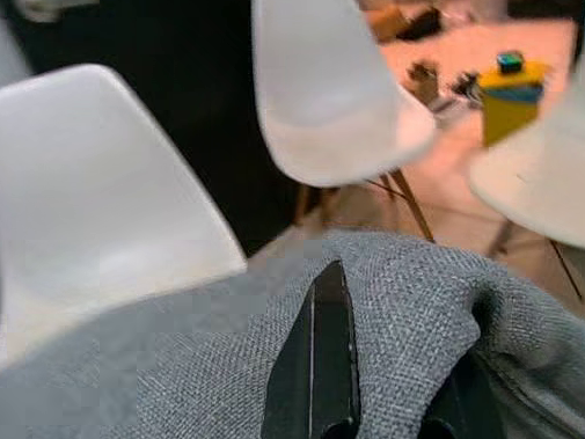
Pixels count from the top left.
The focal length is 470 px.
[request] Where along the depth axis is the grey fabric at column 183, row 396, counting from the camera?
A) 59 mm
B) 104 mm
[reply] B
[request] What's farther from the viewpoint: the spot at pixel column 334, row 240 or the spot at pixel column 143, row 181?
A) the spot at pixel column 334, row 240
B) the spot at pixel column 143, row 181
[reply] B
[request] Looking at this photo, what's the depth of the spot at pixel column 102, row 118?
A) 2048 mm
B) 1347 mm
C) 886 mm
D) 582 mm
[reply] C
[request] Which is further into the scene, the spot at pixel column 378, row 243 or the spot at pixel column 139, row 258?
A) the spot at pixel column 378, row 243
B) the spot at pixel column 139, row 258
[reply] B
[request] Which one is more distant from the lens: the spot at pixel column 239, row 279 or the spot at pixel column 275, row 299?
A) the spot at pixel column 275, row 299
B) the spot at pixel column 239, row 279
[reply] B
